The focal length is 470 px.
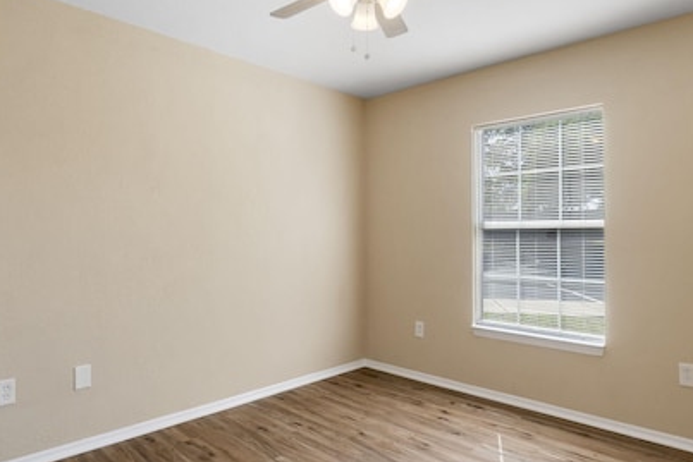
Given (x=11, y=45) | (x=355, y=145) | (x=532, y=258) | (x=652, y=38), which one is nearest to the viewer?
(x=11, y=45)

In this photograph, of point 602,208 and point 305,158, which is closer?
point 602,208

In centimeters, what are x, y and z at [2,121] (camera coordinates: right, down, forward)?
(-172, -55, 235)

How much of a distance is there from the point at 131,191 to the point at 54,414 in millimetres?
1297

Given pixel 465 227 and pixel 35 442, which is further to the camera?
pixel 465 227

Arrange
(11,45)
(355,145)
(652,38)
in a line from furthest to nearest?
1. (355,145)
2. (652,38)
3. (11,45)

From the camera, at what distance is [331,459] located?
2529 millimetres

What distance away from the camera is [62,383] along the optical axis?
8.31 feet

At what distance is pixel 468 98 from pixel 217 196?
6.64ft

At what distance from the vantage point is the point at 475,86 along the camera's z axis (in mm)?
3623

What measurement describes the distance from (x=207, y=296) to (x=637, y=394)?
9.02 feet

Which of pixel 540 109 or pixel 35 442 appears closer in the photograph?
pixel 35 442

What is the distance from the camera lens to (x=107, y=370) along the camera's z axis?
271 centimetres

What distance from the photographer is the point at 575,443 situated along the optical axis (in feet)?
8.90

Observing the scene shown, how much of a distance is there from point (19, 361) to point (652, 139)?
3.68 meters

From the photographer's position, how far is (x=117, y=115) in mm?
2771

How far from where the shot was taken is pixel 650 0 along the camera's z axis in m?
2.56

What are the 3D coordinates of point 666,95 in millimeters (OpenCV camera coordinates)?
(1832, -777, 2767)

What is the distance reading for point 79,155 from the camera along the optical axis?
2.62m

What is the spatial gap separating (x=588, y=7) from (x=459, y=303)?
2116 mm

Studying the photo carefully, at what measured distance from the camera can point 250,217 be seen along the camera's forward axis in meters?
3.46

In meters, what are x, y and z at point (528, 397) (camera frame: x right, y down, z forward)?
(1.26, 1.16, 3.28)

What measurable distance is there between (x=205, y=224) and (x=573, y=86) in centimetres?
259
